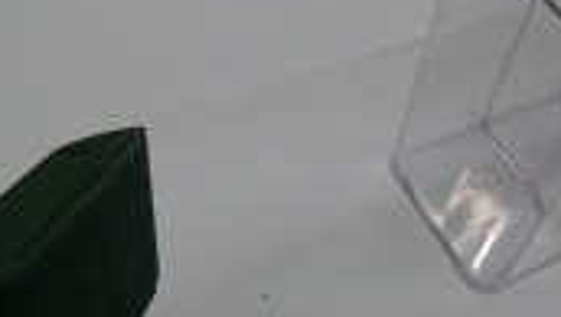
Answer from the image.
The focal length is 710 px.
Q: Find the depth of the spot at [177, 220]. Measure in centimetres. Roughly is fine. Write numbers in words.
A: Twenty-three centimetres
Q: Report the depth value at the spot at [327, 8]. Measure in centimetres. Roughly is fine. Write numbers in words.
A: Twenty-nine centimetres
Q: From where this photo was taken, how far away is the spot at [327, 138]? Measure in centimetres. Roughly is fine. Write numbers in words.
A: Twenty-five centimetres
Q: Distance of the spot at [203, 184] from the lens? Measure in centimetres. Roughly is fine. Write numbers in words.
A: Twenty-four centimetres
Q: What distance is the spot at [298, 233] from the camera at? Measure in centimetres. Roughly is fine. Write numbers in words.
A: Twenty-three centimetres
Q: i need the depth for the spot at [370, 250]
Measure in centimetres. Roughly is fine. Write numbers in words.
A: Twenty-three centimetres
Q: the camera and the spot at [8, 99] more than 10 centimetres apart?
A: Yes
